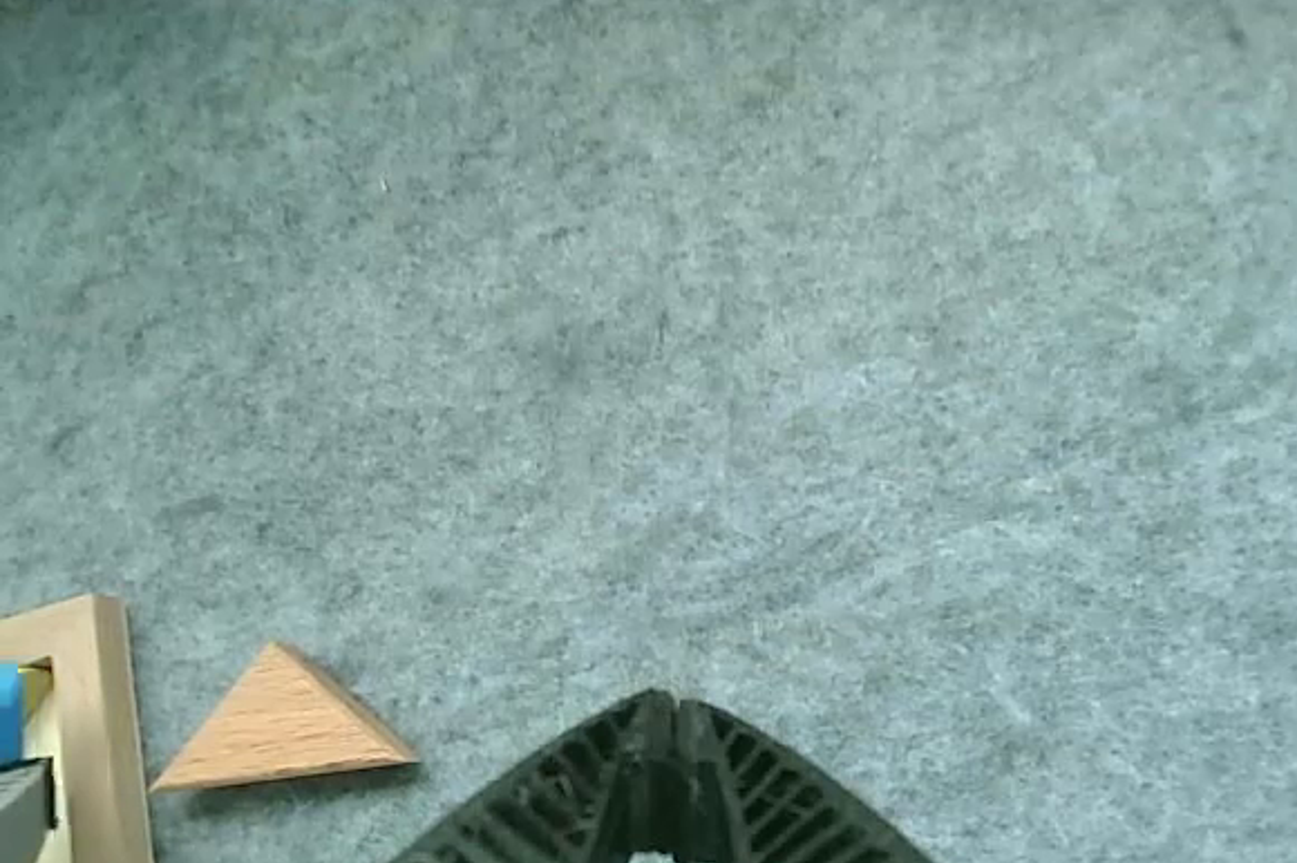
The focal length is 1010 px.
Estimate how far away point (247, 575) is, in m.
0.198
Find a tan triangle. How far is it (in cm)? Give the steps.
Position in the image: (285, 721)
Edge pixels: (269, 645), (285, 775)
Span in pixels = sqrt((285 - 269)^2 + (775 - 645)^2) = 131 px
Physical span ≈ 2.4 cm
Depth = focal length * physical span / span in pixels = 1010 * 2.4 / 131 = 18.5 cm
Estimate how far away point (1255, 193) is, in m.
0.188
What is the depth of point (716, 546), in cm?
18.7
